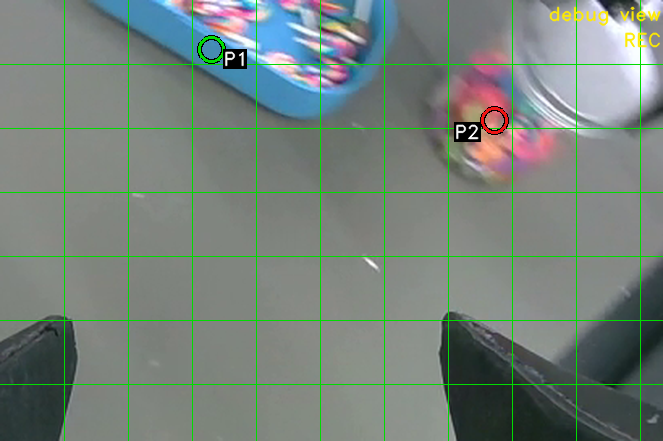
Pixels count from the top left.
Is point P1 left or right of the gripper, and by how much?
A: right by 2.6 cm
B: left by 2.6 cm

B: left by 2.6 cm

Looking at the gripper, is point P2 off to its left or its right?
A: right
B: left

A: right

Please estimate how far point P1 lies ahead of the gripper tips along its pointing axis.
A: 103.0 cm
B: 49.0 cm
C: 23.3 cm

C: 23.3 cm

